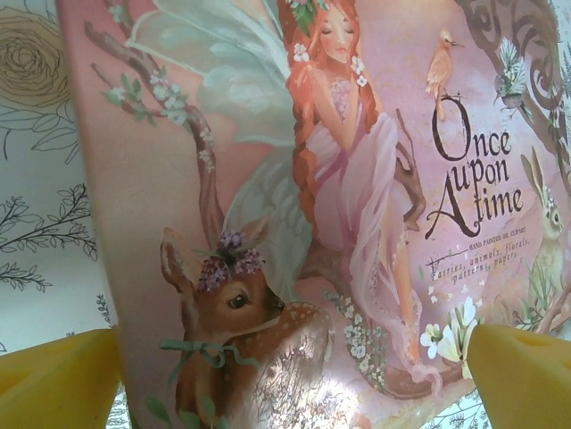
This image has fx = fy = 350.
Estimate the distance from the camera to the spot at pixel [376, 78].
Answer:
around 12.0 cm
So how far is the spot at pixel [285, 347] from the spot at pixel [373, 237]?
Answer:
around 4.6 cm
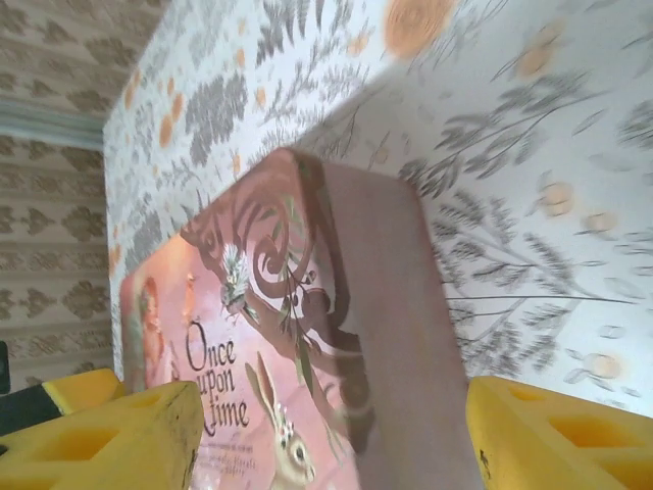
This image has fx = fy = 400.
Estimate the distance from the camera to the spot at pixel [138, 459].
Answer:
around 6.5 cm
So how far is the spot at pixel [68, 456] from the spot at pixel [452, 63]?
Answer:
around 21.4 cm
